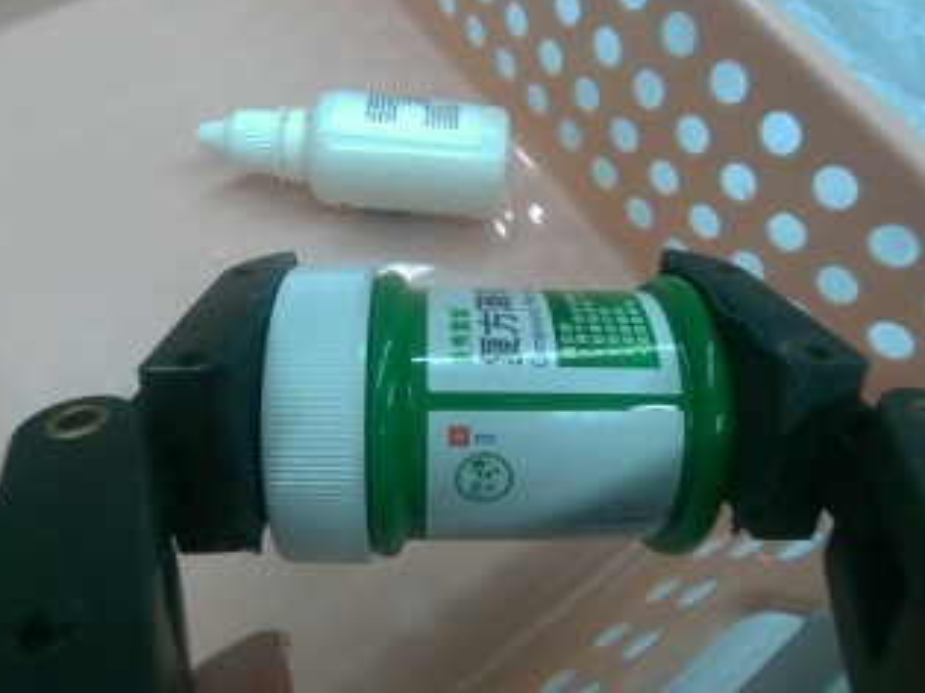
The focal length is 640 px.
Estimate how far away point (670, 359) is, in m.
0.072
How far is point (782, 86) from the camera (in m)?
0.120
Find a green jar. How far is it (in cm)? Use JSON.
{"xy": [515, 415], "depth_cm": 7.0}
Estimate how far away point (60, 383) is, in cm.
16.4
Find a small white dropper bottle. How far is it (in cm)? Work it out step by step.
Position in the image: (383, 133)
Opposite edges: (197, 135), (507, 163)
Size in the image = √((507 - 197)² + (163 - 135)²) = 311 px
True size ≈ 8.4 cm
Distance from the camera = focal length · true size / size in the image = 640 · 8.4 / 311 = 17.3 cm
